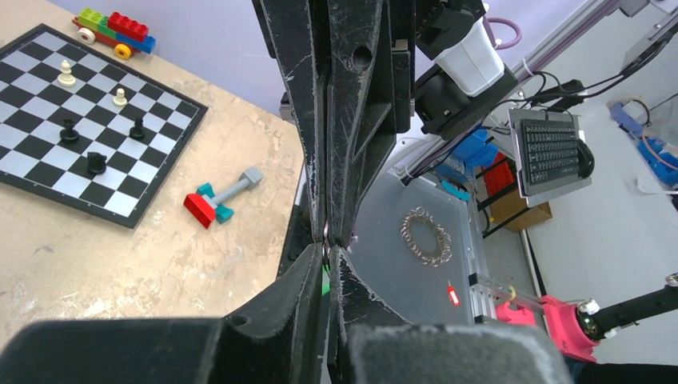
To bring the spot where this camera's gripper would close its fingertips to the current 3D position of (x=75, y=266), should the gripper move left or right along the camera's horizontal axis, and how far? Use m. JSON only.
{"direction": "left", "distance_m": 0.374}

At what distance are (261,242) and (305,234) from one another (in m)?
0.096

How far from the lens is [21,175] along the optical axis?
1.597 ft

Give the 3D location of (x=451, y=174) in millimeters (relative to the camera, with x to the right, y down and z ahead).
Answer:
(357, -70, 1145)

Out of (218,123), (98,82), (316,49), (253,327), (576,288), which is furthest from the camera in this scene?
(576,288)

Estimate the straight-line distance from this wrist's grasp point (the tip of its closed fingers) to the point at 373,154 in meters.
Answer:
0.063

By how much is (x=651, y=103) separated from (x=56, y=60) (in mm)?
3364

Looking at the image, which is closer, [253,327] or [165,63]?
[253,327]

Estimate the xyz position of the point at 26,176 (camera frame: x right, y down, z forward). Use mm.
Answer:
(-459, -27, 491)

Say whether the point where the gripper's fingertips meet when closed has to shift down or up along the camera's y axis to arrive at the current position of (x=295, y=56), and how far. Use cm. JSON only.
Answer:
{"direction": "up", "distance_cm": 8.2}

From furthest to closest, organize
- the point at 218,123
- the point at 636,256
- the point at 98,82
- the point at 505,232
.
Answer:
the point at 505,232
the point at 636,256
the point at 218,123
the point at 98,82

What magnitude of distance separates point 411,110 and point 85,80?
68.1 centimetres

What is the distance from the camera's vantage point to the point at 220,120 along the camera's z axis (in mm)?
759

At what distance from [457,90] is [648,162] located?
8.545ft

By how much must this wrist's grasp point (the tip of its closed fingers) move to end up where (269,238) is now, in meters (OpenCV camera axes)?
(-0.139, 0.061, 0.522)

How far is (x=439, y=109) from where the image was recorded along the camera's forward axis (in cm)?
49.0

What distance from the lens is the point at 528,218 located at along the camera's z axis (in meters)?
2.570

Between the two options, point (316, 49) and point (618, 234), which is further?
point (618, 234)

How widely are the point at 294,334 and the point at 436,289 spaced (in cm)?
81.4

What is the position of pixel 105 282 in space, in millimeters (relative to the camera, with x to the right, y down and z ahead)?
(-344, 127, 491)

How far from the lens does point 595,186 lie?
244.0cm

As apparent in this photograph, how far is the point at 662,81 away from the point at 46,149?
10.983 feet

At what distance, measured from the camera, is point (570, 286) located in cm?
234.0

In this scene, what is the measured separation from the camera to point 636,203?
218.0cm

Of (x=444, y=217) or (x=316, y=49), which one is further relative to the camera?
(x=444, y=217)

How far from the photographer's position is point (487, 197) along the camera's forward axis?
2427 millimetres

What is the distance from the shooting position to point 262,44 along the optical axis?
746 mm
